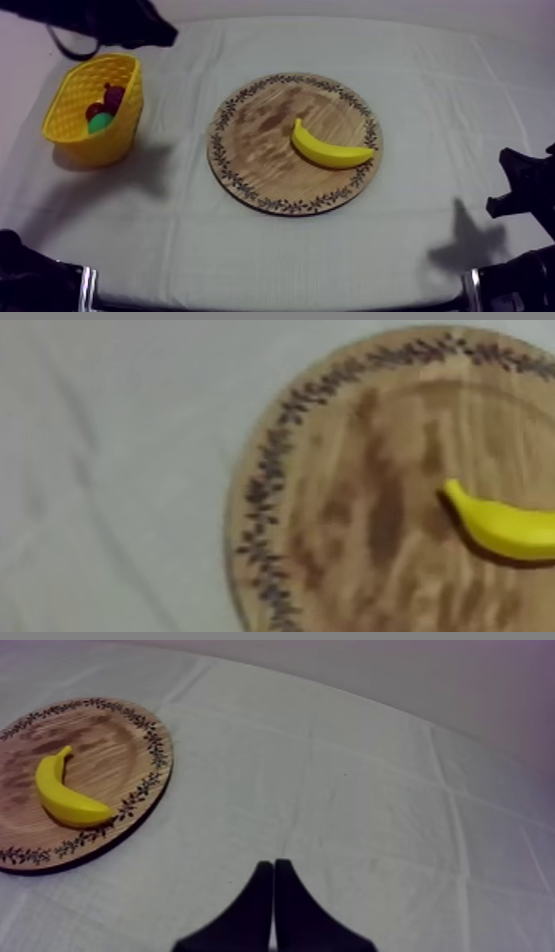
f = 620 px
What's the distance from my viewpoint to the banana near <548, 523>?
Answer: 14.8 inches
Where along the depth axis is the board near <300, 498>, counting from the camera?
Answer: 16.8 inches
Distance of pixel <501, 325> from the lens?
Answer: 18.8 inches
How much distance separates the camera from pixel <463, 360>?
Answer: 17.9 inches
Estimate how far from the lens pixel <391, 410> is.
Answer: 17.5 inches
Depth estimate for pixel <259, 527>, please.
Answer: 16.7 inches
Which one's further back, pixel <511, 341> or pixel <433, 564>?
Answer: pixel <511, 341>
